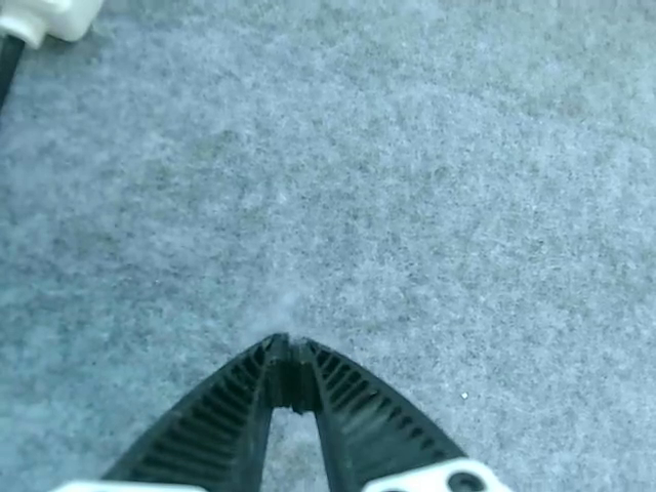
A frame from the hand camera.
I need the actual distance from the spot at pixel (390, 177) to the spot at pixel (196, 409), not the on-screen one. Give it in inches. 4.2
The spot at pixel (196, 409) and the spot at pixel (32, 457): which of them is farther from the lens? spot at pixel (32, 457)
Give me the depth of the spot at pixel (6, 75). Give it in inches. 5.1
